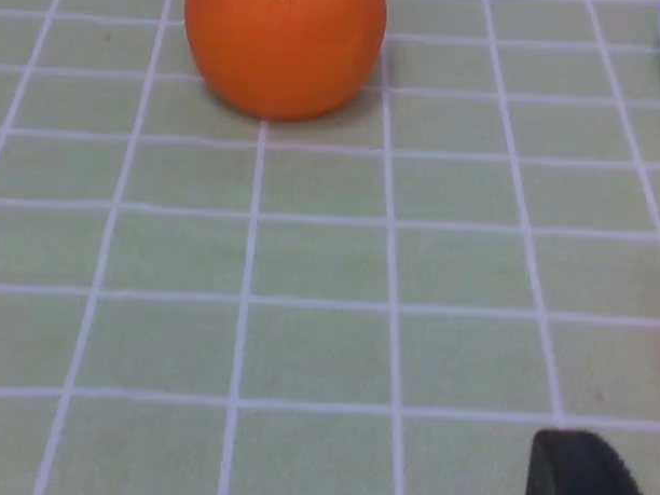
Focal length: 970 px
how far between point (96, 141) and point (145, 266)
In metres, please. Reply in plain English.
Just about 0.069 m.
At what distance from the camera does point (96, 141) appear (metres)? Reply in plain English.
It's 0.363 m away.
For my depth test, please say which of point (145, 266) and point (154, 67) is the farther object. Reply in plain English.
It's point (154, 67).
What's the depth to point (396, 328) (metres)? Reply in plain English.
About 0.307 m.
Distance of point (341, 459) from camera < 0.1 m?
No.
